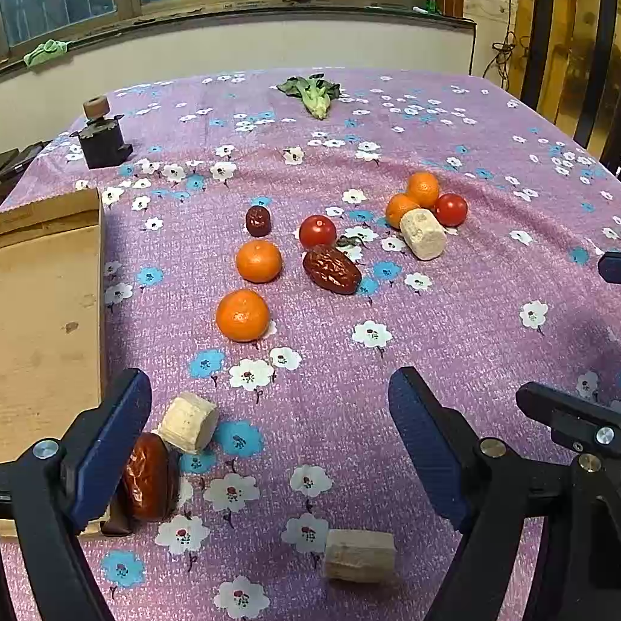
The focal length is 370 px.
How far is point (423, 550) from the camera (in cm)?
13.6
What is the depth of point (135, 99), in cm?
65.4
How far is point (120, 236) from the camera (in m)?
0.334
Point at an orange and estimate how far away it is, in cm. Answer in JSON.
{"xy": [242, 319], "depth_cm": 22.7}
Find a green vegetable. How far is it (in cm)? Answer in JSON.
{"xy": [315, 93], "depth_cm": 53.4}
